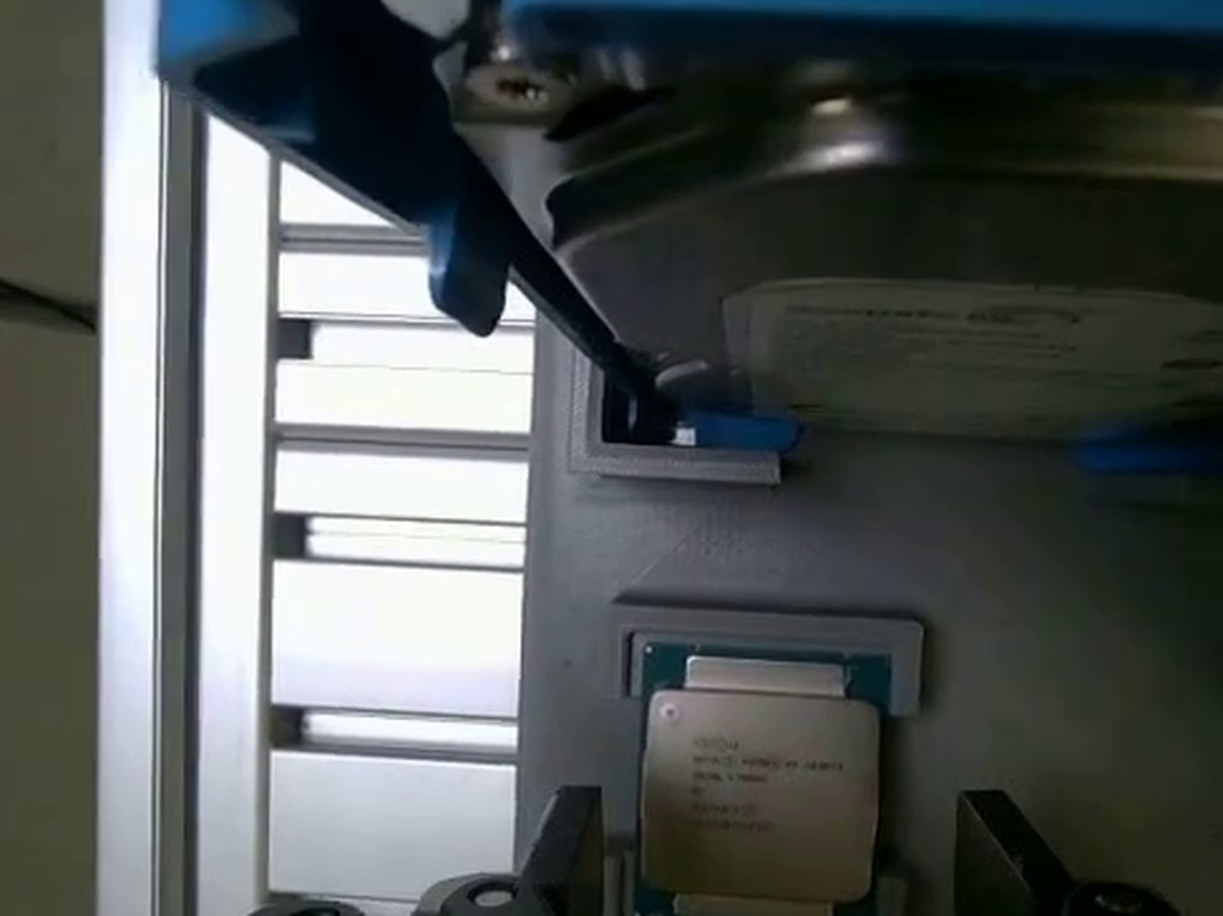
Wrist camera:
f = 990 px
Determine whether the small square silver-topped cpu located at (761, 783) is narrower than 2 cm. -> no
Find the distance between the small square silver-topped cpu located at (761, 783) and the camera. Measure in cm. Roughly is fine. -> ~17 cm
